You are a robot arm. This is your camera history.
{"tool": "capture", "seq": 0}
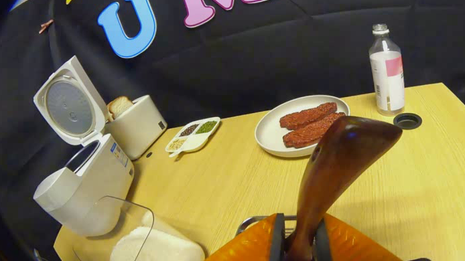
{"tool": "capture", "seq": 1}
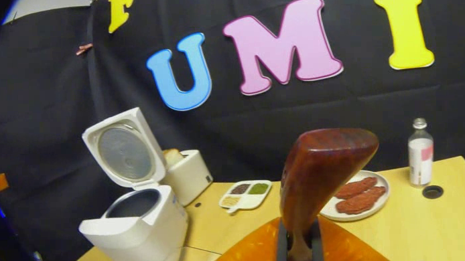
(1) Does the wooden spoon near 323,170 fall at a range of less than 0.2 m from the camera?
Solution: yes
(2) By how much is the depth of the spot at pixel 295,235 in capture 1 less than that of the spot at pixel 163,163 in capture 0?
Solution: 0.476 m
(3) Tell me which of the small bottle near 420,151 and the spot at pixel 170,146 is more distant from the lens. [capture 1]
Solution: the spot at pixel 170,146
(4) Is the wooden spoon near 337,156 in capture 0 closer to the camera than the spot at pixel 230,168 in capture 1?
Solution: yes
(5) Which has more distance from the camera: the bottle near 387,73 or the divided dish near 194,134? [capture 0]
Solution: the divided dish
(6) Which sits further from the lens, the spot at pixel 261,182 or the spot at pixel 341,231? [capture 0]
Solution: the spot at pixel 261,182
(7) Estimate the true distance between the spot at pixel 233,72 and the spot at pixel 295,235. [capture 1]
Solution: 0.703 m
